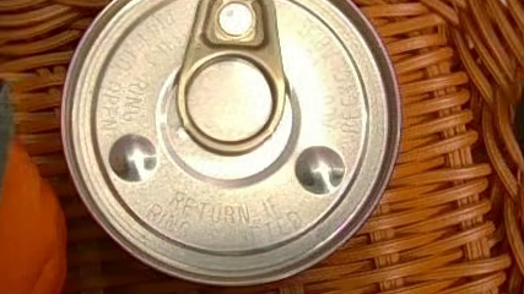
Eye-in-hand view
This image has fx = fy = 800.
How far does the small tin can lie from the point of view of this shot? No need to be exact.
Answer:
17 cm.
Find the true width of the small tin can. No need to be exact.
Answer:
8 cm.
